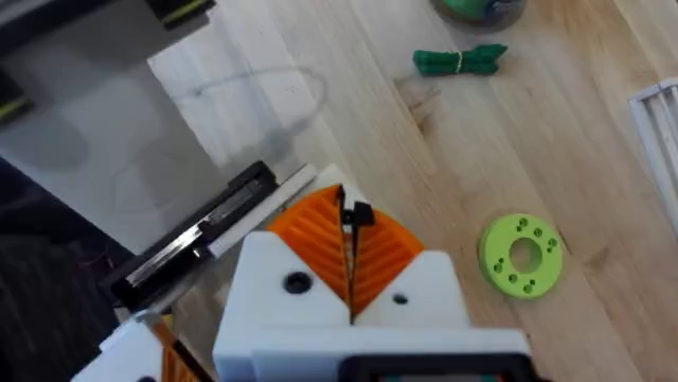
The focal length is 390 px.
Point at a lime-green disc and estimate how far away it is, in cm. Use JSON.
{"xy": [514, 227], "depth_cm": 41.1}
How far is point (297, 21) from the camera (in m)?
0.44
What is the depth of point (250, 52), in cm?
42.3
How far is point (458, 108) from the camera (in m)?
0.45
